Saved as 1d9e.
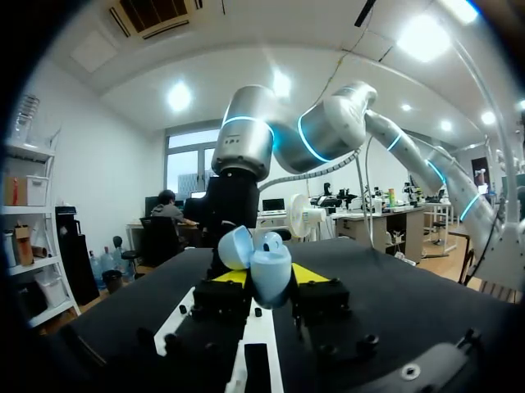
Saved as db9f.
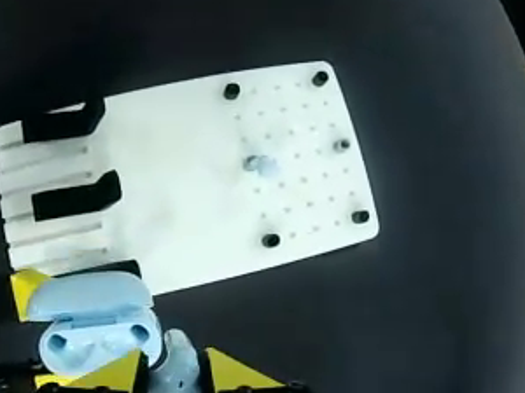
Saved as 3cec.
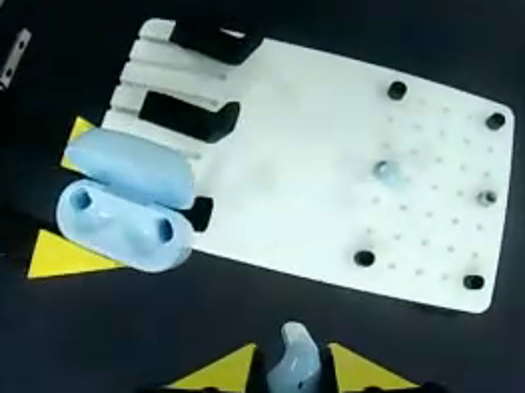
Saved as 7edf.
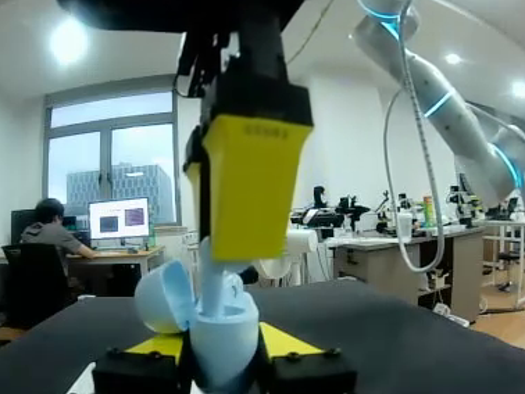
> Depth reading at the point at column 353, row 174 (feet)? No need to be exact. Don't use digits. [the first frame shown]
nine feet
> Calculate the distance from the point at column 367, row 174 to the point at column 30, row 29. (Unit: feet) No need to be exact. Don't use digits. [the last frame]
eleven feet
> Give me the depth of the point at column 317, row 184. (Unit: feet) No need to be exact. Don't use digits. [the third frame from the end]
one foot
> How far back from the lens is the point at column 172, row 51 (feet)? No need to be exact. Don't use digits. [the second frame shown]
one foot
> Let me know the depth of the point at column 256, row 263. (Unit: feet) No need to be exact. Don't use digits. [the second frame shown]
one foot
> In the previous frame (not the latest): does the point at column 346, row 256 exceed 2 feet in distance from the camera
no
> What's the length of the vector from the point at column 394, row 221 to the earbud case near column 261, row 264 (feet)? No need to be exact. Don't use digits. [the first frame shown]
six feet
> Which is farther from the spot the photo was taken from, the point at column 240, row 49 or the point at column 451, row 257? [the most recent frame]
the point at column 451, row 257
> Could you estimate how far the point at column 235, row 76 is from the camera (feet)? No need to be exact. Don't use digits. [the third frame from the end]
one foot
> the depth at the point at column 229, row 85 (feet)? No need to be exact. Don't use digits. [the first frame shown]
six feet
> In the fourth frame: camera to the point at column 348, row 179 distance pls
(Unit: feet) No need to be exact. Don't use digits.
ten feet
